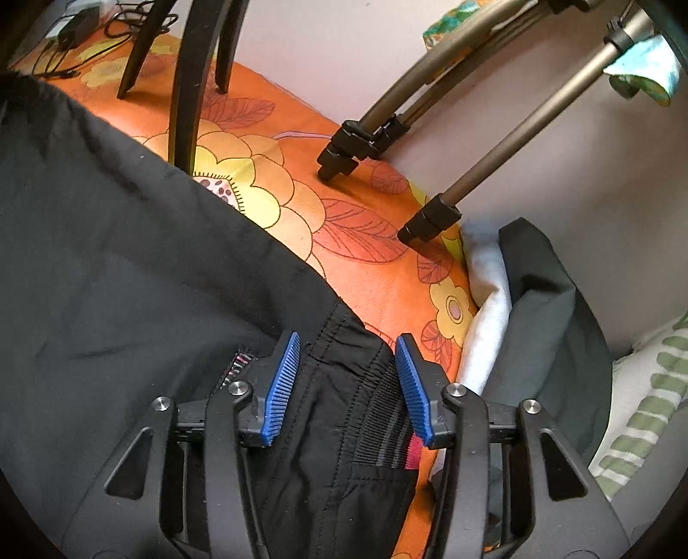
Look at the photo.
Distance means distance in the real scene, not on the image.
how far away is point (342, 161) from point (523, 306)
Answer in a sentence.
A straight line from point (523, 306) to point (342, 161) would be 0.165 metres long.
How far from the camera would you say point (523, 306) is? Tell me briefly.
By my estimate, point (523, 306) is 0.158 metres from the camera.
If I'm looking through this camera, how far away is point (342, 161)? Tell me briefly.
The distance from the camera to point (342, 161) is 0.159 metres.
